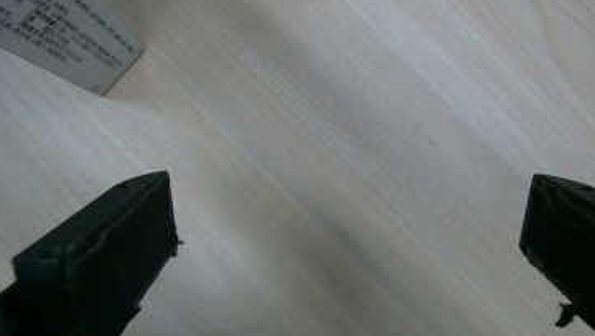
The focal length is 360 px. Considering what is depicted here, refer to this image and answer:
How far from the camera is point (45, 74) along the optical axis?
156 mm

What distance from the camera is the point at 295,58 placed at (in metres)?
0.16

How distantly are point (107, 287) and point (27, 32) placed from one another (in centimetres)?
8.0

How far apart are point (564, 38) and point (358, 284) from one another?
148 millimetres

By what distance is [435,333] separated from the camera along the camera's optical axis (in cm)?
15.3

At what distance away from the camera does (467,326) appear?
0.15 metres

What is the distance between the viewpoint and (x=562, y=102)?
0.517 feet

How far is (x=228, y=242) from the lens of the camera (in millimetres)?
154

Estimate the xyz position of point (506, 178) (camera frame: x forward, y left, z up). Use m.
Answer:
(0.156, -0.094, -0.005)

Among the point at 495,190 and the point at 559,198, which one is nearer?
the point at 559,198

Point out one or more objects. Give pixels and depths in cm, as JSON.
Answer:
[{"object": "carton", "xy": [45, 17], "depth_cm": 10.3}]

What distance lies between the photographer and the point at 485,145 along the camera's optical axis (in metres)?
0.16

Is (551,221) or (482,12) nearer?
(551,221)

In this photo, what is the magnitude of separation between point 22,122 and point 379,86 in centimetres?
15.3

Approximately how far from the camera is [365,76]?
15.7 cm

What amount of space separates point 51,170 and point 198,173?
0.199 ft

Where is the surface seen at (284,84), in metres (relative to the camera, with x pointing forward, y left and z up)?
(0.157, 0.006, 0.037)

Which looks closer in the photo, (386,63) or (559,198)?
(559,198)
